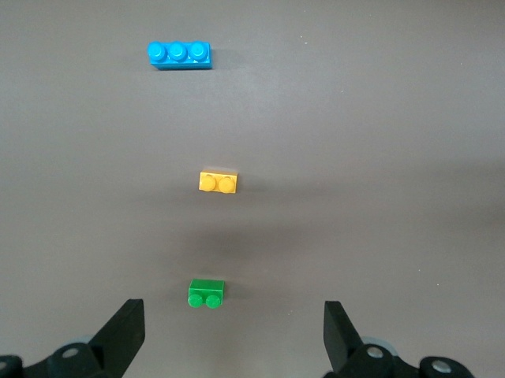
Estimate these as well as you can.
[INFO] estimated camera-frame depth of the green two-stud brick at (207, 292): 56.2 centimeters
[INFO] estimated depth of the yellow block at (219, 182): 51.7 centimeters
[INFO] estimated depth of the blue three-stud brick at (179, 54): 46.8 centimeters
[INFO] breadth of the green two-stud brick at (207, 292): 6.6 centimeters
